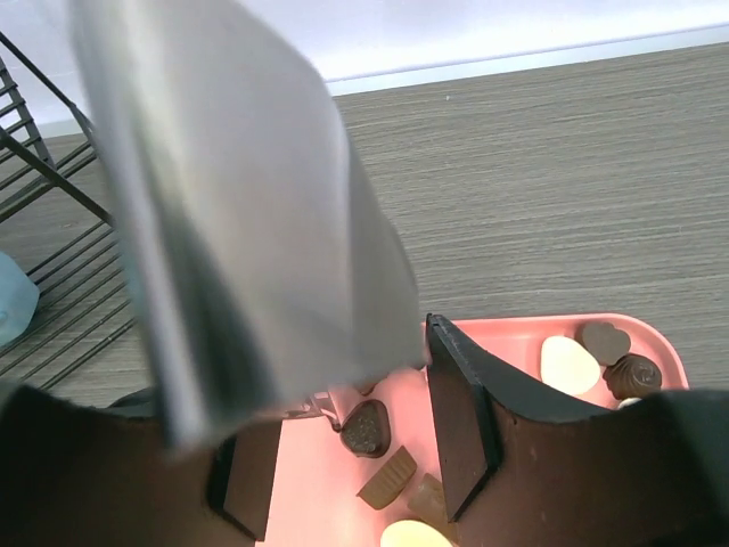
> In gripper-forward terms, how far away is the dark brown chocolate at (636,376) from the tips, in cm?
3.1 centimetres
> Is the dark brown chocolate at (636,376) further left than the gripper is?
nope
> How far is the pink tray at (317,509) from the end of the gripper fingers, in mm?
161 millimetres
